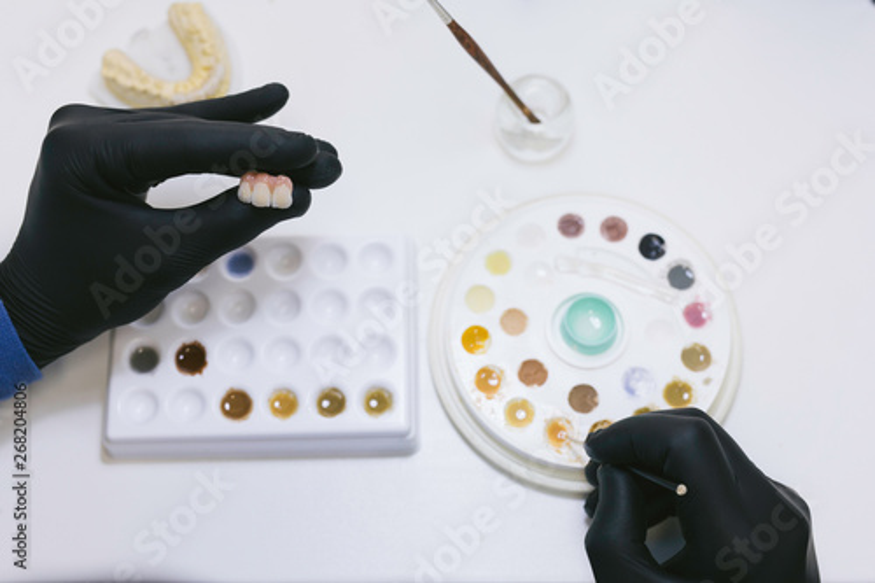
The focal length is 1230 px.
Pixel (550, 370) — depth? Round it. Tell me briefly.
24 in, roughly.
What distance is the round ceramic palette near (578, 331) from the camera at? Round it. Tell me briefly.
24 in, roughly.
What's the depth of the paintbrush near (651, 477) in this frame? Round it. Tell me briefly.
Maybe 22 in.
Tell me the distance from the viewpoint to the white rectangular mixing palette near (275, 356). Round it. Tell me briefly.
Depth: 24 in.
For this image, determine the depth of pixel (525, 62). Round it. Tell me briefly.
It's roughly 26 in from the lens.
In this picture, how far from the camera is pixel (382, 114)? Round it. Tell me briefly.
Approximately 26 in.
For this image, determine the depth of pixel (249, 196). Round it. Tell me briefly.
It's about 22 in away.
